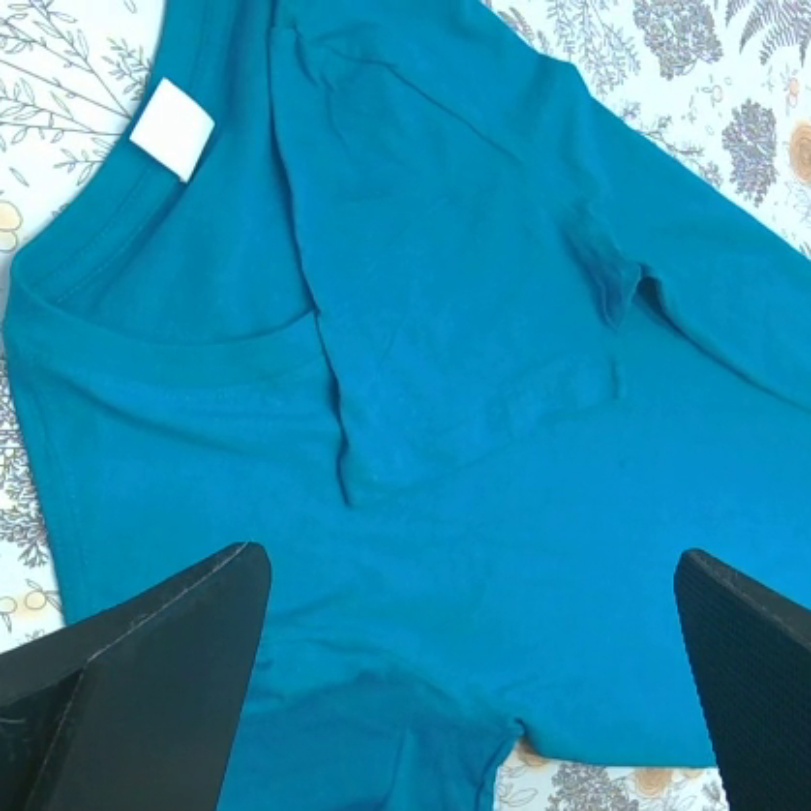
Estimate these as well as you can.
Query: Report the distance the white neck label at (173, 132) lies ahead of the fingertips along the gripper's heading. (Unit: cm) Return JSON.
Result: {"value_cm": 18.1}
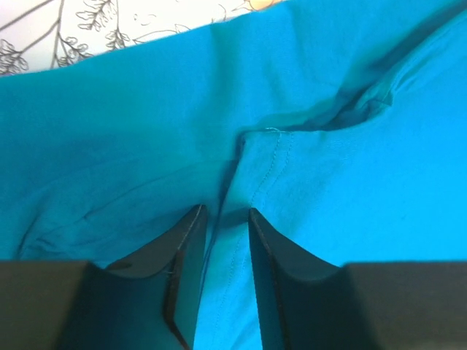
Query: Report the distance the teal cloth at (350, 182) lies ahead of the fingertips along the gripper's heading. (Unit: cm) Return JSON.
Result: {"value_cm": 3.4}
